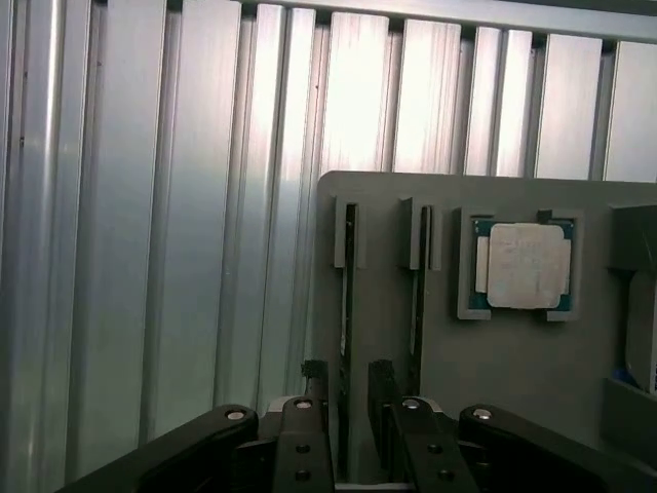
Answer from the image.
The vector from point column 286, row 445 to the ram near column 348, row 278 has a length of 0.12 metres.
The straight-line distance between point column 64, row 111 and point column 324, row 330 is 0.18 metres.
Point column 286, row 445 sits 0.09 metres from the camera.
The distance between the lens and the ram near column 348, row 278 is 0.20 metres.
